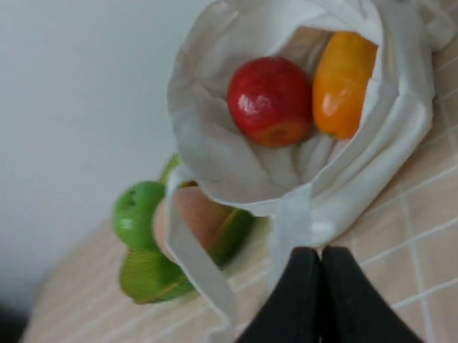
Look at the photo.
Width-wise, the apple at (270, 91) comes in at 2.9 in.
